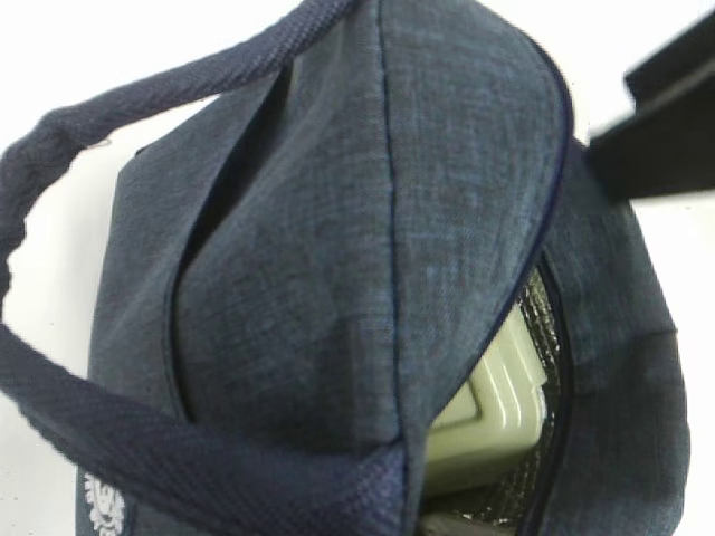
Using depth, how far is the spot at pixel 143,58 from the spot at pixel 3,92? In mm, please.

Best guess: 91mm.

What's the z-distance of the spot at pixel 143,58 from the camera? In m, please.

About 0.377m from the camera.

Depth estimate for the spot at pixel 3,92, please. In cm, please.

Looks like 36.0cm.

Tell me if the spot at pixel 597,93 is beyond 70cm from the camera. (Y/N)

N

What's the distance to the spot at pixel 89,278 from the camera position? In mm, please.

341mm from the camera.

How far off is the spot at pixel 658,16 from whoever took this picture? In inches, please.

About 16.8in.

